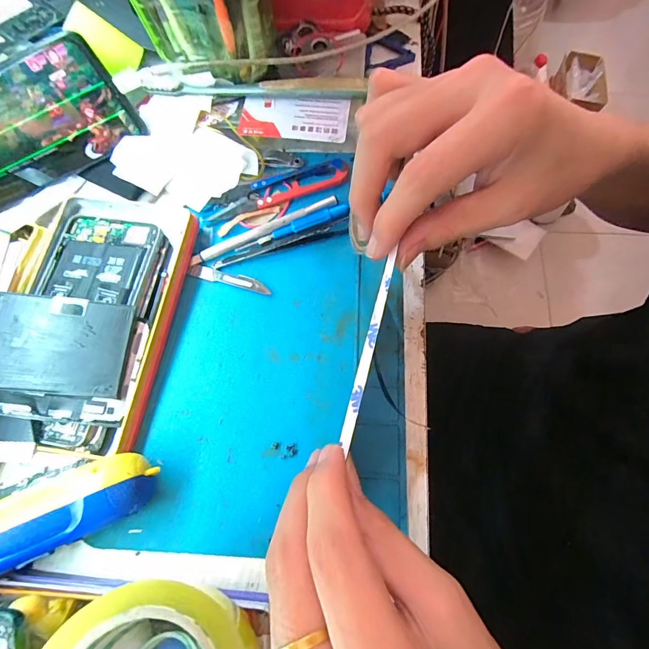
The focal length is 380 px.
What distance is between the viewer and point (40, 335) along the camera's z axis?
0.242m

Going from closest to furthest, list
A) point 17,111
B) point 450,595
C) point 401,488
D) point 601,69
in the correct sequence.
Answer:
1. point 450,595
2. point 401,488
3. point 17,111
4. point 601,69

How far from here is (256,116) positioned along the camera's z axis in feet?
0.995

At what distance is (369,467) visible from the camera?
9.17 inches

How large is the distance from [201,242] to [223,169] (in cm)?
6.1

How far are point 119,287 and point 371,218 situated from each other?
0.183m

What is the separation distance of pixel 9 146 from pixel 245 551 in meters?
0.326

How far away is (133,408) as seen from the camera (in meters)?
0.248

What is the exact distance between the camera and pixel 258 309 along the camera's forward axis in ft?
0.910

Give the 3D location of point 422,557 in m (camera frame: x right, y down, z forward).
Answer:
(0.040, 0.095, 0.156)

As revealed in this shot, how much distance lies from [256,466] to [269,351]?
0.244ft

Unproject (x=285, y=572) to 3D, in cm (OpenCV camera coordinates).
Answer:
(-1.4, 8.7, 13.8)

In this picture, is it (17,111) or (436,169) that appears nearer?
(436,169)

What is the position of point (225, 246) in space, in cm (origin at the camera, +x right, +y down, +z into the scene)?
(-7.5, -6.0, 29.3)

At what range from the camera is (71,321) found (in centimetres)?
24.7

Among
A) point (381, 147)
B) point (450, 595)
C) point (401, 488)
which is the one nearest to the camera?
point (450, 595)

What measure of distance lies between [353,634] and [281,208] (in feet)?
0.874

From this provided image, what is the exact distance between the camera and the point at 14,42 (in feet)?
0.999

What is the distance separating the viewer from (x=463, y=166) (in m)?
0.162

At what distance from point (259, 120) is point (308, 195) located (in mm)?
71

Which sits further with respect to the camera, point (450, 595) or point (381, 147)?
point (381, 147)

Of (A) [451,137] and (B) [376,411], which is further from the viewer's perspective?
(B) [376,411]

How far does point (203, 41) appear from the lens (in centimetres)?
28.0
